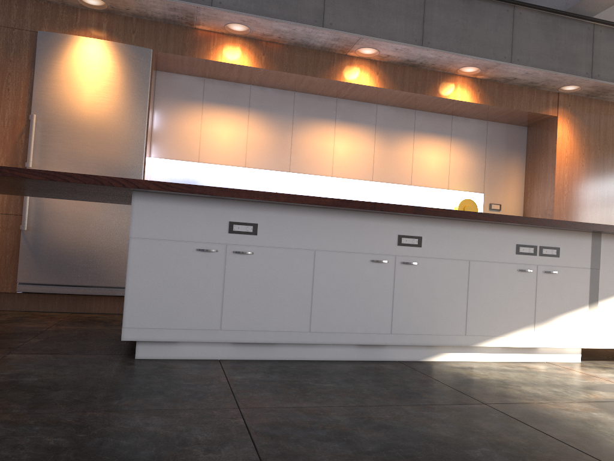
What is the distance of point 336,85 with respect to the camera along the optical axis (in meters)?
5.57

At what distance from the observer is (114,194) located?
3105 millimetres

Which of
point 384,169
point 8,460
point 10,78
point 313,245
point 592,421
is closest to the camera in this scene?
point 8,460

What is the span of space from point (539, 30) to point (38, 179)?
16.5 ft

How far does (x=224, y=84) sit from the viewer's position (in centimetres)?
564

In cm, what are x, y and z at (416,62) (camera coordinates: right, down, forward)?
(90, -187, 552)

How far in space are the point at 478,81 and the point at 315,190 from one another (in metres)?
2.18

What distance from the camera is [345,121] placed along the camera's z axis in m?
6.01

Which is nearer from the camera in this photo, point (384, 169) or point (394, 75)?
point (394, 75)

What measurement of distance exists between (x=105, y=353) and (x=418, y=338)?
184 cm

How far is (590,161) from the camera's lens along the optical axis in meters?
6.28

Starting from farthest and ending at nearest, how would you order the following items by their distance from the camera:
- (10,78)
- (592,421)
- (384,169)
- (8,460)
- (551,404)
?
(384,169) > (10,78) > (551,404) > (592,421) > (8,460)

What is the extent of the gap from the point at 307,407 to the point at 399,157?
4451 mm

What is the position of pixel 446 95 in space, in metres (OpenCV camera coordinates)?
(1.27, -1.59, 5.77)

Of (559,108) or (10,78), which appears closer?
(10,78)

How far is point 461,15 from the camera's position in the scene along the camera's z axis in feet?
17.3

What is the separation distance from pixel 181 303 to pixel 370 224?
1.19 m

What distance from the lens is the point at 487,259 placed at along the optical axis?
136 inches

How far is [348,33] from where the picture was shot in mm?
4933

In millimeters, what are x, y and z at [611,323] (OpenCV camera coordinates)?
(1984, 570, 3738)

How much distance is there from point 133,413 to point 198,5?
3.74m

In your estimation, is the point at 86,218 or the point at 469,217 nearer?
the point at 469,217

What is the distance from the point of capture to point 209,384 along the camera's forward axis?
244cm
